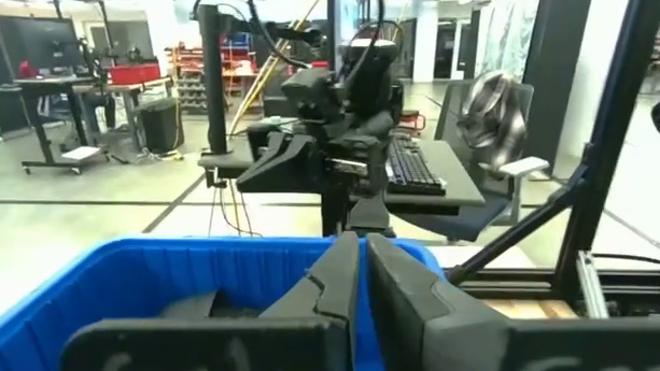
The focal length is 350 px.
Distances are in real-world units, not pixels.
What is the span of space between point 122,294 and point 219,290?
12.3 centimetres

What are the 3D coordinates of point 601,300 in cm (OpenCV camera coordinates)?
(45.2, 19.2, 57.4)

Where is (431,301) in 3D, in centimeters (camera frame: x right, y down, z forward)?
(1.9, 2.1, 6.4)

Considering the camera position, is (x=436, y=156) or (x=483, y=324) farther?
(x=436, y=156)

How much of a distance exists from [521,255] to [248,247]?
598mm

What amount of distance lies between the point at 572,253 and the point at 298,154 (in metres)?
0.547

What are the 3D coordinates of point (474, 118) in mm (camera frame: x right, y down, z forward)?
(747, -346, 1801)

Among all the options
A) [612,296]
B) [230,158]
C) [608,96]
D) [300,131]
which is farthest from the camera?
[230,158]

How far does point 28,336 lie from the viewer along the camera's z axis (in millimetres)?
330

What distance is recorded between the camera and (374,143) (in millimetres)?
343

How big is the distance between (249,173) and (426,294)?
274mm

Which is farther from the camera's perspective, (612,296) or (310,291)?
(612,296)

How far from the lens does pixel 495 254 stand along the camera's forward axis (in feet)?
2.057

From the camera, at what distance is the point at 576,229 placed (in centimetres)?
58.6

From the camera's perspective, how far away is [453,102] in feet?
6.591

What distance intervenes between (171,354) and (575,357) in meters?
0.042

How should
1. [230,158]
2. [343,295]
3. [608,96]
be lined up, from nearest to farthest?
[343,295] < [608,96] < [230,158]

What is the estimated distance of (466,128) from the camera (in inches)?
72.38

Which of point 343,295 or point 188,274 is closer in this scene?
point 343,295

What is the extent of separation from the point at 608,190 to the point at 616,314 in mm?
262

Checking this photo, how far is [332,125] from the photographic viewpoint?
36.3 centimetres

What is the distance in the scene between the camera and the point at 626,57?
44.9 cm

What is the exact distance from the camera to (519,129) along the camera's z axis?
5.555 ft
